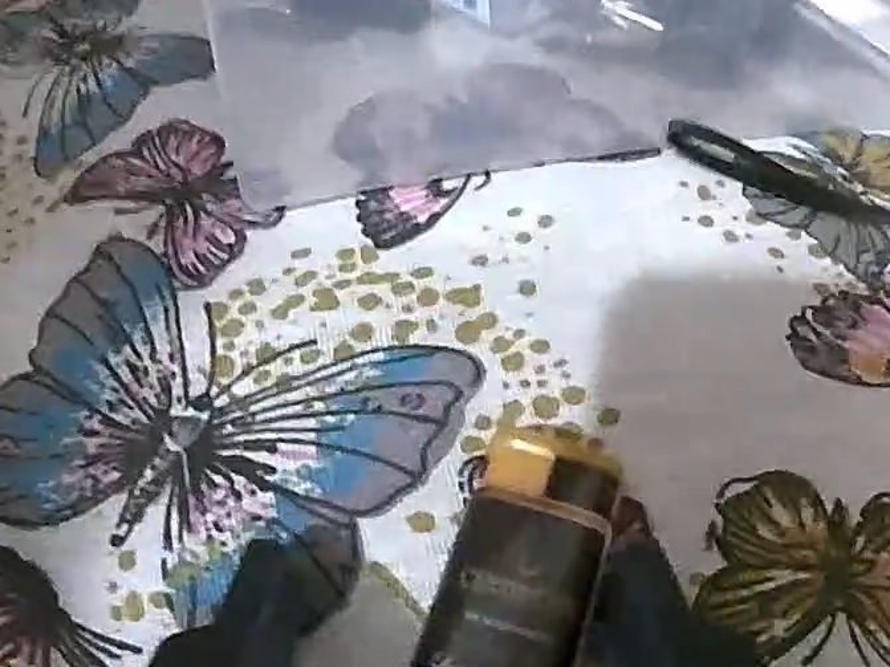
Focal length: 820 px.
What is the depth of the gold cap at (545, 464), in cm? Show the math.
True size ≈ 2.2 cm
Opposite edges: (489, 451), (619, 481)
Size in the image = sqrt((619 - 489)^2 + (481 - 451)^2) = 133 px
Distance from the camera = focal length * true size / size in the image = 820 * 2.2 / 133 = 13.6 cm
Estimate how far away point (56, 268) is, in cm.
16.1
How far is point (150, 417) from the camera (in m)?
0.141
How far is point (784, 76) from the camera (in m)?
0.189
